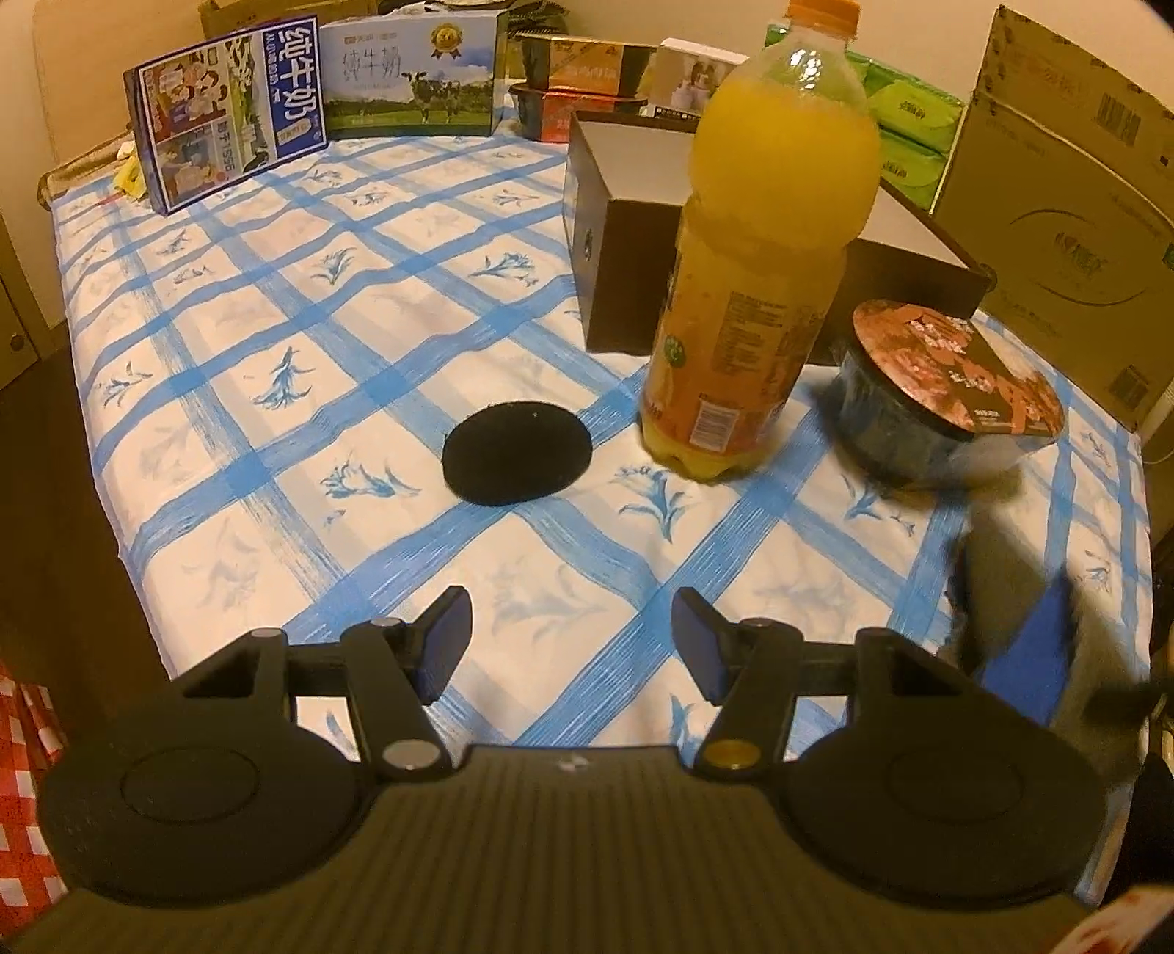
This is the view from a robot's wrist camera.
For moving the juice bottle to the black sponge, state the direction in the image: up or down.
Answer: down
Ignoring left and right, is the box seen at x=430, y=71 up or down from the black sponge in the picture?
Answer: up
At a 6.9 centimetres opening, is the black sponge narrow enough for the gripper fingers? Answer yes or no.
Answer: no
In the camera view, which way is the box seen at x=430, y=71 from the juice bottle: left or right?
Answer: left
To get to the box seen at x=430, y=71, which way along the depth axis does the black sponge move, closer to the camera or farther from it?
Answer: farther
Which horizontal direction does the black sponge take toward the juice bottle in this image, right or left?
Answer: right
would the box seen at x=430, y=71 travel farther from the camera or closer to it on its way to the juice bottle?
Answer: closer
